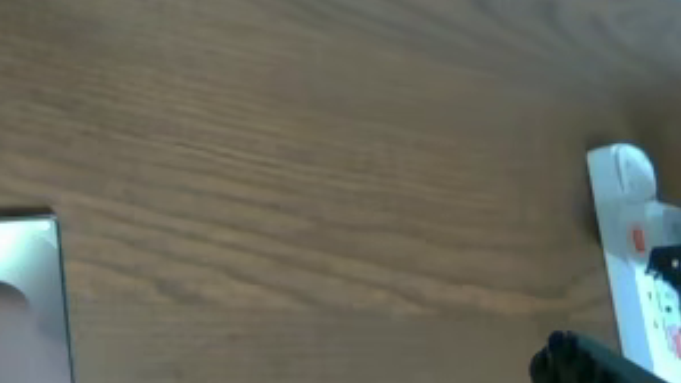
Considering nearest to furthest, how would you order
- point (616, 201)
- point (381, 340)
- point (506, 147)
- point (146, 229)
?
point (146, 229) < point (381, 340) < point (506, 147) < point (616, 201)

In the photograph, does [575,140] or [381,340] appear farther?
[575,140]

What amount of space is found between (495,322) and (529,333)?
0.117 ft

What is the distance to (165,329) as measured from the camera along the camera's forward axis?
1.293 ft

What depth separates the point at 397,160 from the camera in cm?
53.3

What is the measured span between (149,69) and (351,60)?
0.532 ft

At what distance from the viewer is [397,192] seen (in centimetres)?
52.7

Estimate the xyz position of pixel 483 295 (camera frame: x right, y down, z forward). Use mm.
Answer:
(98, 72, 560)

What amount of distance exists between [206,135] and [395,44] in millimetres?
188

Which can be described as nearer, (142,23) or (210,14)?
(142,23)

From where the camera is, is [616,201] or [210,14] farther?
[616,201]

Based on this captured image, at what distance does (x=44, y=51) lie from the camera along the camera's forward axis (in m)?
0.38

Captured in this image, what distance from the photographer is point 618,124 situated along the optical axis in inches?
28.71

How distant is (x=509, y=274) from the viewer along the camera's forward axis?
1.912 ft

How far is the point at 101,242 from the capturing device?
1.245 feet

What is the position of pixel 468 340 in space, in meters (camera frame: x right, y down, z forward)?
(0.084, 0.100, 0.539)

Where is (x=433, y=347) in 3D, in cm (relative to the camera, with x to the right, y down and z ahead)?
(5.8, 10.1, 51.7)

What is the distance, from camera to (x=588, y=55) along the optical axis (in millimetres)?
725

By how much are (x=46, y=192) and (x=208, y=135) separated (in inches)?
4.22

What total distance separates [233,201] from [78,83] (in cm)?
11.4

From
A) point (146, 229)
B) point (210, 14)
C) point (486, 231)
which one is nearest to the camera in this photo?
point (146, 229)

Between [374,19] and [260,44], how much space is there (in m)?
0.11

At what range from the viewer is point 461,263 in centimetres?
55.3
